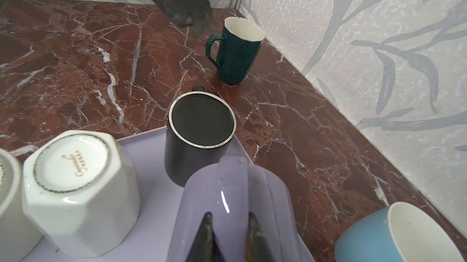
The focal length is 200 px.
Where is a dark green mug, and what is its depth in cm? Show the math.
Location: (238, 54)
Edges: (217, 72), (250, 21)
Apparent size = √((250 - 217)² + (72 - 21)²) = 61 px
True size ≈ 12.2 cm
Depth = focal length · true size / apparent size = 200 · 12.2 / 61 = 40.0 cm
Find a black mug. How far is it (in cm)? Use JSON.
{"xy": [201, 127], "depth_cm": 22.1}
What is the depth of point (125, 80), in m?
0.36
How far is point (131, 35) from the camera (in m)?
0.45
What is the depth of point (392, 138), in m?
0.45
